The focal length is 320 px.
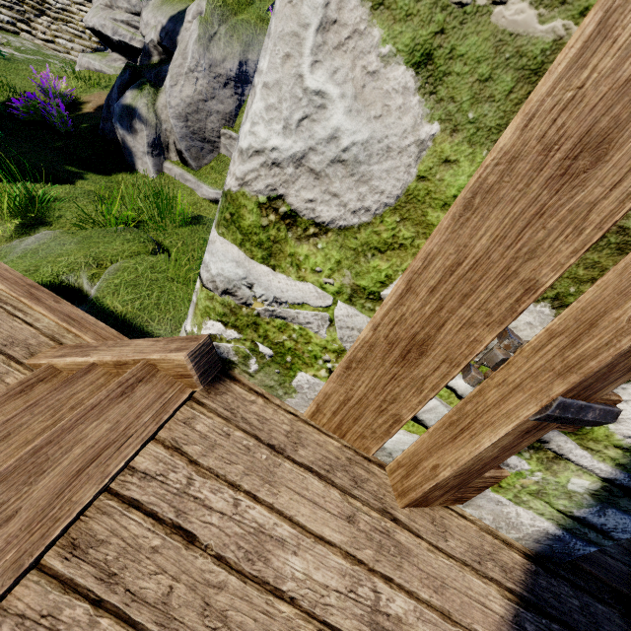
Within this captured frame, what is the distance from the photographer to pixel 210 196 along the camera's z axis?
19.4 ft

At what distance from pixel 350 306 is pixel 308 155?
1.90ft

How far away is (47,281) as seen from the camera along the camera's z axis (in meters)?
3.29

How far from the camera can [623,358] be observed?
92 cm

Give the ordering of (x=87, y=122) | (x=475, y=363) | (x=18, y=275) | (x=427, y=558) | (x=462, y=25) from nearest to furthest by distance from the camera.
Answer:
(x=462, y=25) → (x=475, y=363) → (x=427, y=558) → (x=18, y=275) → (x=87, y=122)

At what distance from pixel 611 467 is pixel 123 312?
3.78m

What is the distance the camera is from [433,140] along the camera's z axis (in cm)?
96

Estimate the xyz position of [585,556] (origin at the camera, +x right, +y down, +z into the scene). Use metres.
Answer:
(1.47, 1.32, 1.73)

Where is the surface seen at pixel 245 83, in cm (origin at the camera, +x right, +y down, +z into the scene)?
(-128, -421, 571)

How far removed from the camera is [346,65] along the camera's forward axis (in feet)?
3.08

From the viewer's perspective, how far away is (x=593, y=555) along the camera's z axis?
1757mm

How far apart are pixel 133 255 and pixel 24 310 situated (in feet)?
6.45

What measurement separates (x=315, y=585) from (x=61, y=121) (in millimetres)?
8704

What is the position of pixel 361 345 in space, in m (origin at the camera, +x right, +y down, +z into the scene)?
(0.20, 0.13, 1.36)

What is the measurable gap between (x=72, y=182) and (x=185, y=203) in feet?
5.95

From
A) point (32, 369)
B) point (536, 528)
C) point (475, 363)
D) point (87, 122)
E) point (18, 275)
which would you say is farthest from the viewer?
point (87, 122)

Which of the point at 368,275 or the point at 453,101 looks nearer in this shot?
the point at 453,101

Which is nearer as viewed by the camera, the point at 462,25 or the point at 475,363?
the point at 462,25

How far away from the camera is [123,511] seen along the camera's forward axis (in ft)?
3.42

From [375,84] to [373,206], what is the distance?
1.14 feet

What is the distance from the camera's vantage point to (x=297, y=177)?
3.70 ft

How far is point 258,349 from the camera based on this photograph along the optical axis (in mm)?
1553
